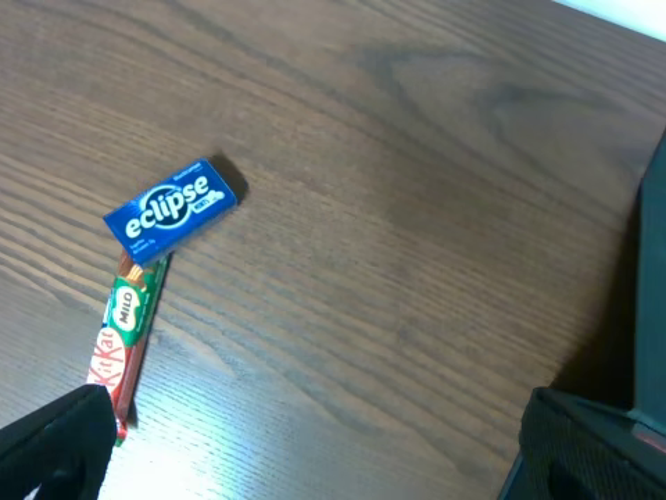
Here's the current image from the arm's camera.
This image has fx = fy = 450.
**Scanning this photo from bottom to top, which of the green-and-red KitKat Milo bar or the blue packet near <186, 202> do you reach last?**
the blue packet

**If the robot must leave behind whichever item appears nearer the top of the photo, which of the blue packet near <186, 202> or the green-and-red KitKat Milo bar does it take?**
the green-and-red KitKat Milo bar

